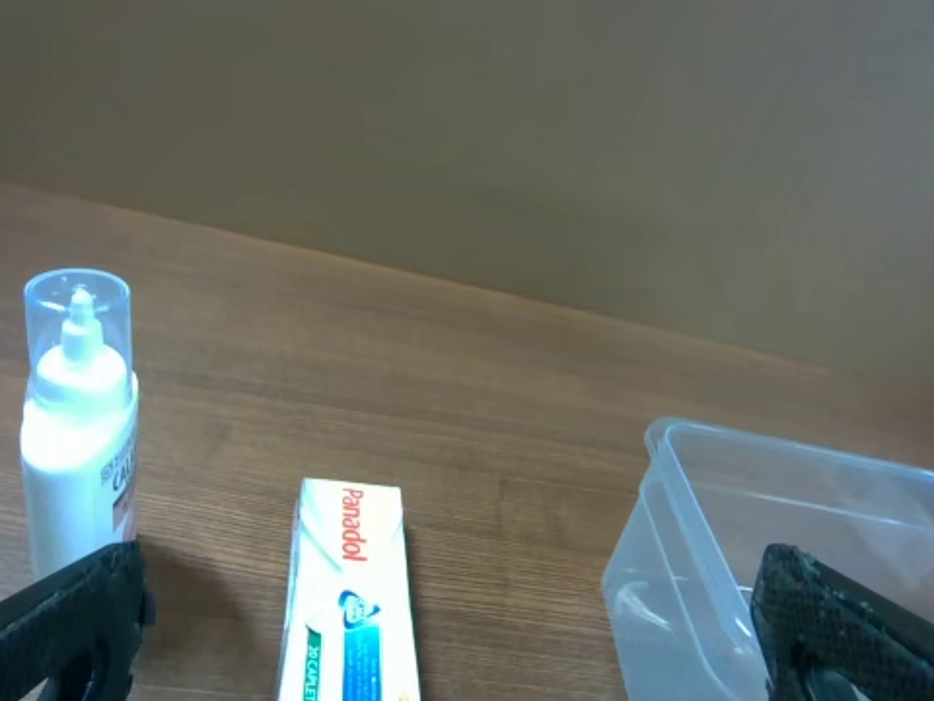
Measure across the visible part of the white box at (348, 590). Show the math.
Physical size ≈ 4.9 cm
Edge pixels: (288, 590), (407, 590)
Size in the image = 407 − 288 = 119 px
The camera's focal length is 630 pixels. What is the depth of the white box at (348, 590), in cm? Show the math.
Depth = focal length × physical size / size in the image = 630 × 4.9 / 119 = 25.9 cm
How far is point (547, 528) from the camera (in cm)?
36.3
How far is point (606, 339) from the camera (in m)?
0.599
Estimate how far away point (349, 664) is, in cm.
23.2
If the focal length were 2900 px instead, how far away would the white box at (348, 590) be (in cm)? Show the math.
Depth = focal length × physical size / size in the image = 2900 × 4.9 / 119 = 119.4 cm
